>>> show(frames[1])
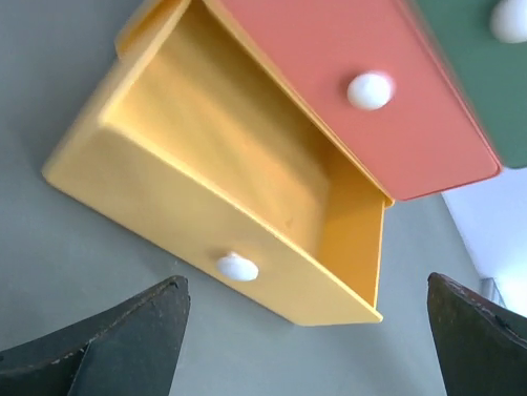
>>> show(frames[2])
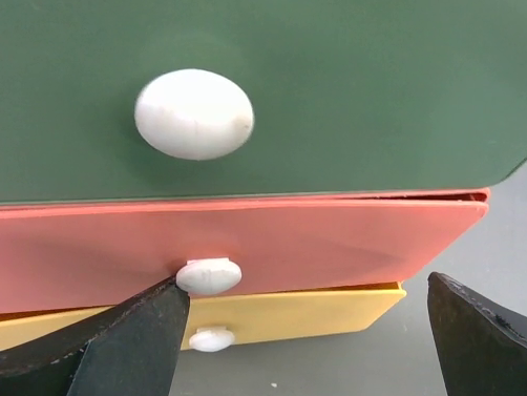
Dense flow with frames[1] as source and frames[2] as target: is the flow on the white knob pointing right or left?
Left.
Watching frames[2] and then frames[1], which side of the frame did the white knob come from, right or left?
Left.
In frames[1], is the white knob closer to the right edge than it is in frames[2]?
Yes.
